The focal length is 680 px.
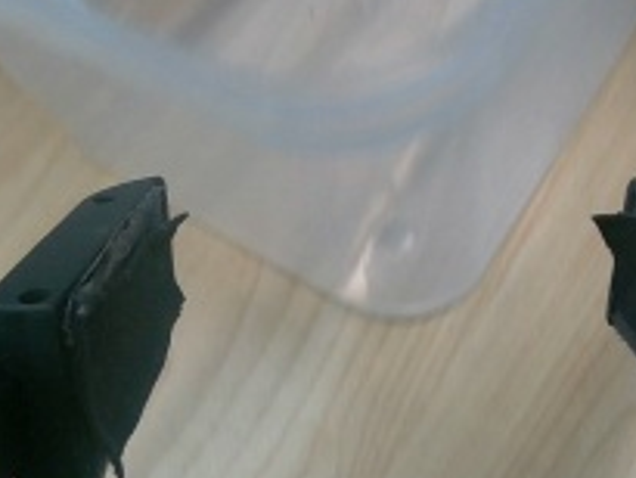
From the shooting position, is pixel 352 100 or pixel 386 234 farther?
pixel 352 100

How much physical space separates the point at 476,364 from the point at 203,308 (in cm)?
8.6

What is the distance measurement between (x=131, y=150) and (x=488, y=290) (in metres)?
0.142

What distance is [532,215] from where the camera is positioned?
205 millimetres

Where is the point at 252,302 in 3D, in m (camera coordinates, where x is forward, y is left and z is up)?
(0.212, 0.020, -0.020)

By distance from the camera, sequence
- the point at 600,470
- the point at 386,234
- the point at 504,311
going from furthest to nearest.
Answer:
the point at 386,234 → the point at 504,311 → the point at 600,470

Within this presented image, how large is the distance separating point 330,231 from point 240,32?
4.15 inches

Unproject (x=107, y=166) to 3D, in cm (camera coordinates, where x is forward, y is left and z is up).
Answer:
(25.4, 7.8, 2.7)

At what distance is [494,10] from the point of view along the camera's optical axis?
0.826ft

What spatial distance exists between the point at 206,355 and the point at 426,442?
71mm

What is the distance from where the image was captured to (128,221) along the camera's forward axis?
8.9cm

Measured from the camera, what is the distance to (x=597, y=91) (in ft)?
0.732

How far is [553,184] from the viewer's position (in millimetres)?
209

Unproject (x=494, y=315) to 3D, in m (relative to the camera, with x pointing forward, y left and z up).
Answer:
(0.192, -0.051, -0.022)

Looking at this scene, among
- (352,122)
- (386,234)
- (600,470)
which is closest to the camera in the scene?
(600,470)

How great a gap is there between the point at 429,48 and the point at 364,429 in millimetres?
142

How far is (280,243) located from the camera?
0.221m

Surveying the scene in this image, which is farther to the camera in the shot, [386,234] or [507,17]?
[507,17]

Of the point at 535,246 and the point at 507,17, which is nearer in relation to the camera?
the point at 535,246

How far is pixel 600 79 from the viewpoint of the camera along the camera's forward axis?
225 millimetres

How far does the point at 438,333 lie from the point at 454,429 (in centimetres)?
2.8

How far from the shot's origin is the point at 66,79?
0.929 ft

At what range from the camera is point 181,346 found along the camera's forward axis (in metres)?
0.210
